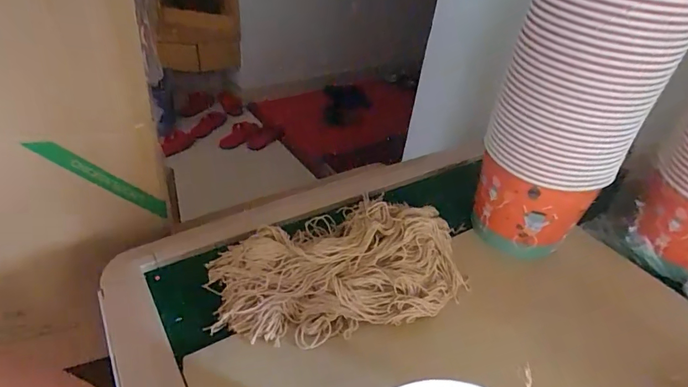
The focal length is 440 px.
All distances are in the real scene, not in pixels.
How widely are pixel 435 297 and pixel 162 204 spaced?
400 millimetres

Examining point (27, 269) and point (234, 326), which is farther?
point (27, 269)

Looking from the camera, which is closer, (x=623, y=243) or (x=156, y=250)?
(x=156, y=250)

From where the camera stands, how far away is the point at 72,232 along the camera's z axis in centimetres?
58.1

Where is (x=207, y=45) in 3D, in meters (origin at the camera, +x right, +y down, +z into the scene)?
(-0.241, -0.261, 0.775)

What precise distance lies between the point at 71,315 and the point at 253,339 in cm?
32.7

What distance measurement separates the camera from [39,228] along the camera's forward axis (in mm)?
562

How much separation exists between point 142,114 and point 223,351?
0.300 m

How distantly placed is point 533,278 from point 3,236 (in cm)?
68.0

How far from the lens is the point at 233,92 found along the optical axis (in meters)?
0.925

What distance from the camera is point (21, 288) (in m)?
0.588

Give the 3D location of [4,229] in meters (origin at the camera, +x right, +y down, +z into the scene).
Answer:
(-0.428, 0.045, 0.549)

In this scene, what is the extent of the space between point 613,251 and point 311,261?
0.434 meters

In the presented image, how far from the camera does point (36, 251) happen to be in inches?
22.62

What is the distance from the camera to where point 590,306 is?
543mm

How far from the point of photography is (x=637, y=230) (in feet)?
2.054

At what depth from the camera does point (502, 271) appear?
1.925 feet

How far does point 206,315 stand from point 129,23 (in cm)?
34.3

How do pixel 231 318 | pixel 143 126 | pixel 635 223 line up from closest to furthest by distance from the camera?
1. pixel 231 318
2. pixel 143 126
3. pixel 635 223

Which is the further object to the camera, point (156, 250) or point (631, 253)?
point (631, 253)

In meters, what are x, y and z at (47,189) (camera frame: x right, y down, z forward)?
(-0.369, -0.005, 0.544)

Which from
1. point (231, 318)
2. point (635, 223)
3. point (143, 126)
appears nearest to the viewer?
point (231, 318)

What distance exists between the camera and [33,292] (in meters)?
0.595
